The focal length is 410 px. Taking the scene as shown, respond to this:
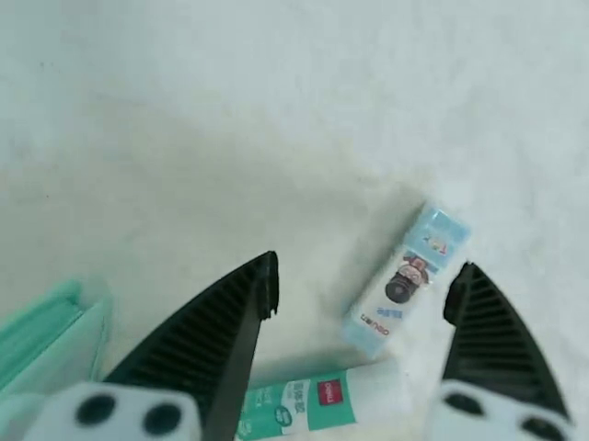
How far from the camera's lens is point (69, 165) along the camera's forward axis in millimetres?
170

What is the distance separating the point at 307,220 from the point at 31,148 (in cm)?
11.8

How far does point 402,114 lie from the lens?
14.8 centimetres

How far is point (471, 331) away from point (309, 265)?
6.7 cm

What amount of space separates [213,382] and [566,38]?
150mm

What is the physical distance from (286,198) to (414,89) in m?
0.061

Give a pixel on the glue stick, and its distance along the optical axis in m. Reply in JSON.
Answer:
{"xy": [308, 404], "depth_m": 0.165}

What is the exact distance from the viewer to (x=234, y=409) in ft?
0.323

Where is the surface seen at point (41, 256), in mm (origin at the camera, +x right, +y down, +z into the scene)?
(-113, 16, 179)

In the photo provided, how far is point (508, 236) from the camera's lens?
0.149 m

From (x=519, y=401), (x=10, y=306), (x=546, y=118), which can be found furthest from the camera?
(x=10, y=306)

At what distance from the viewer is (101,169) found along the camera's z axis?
168 mm

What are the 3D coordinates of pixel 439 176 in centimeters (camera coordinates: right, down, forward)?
(4.8, -1.6, 14.9)

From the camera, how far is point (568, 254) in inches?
5.80

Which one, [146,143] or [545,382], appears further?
[146,143]

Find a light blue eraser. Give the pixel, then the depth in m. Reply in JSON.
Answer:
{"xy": [405, 281], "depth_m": 0.149}

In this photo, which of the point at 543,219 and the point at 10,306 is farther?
the point at 10,306

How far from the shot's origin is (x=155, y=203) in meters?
0.167

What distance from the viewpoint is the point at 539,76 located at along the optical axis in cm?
13.9
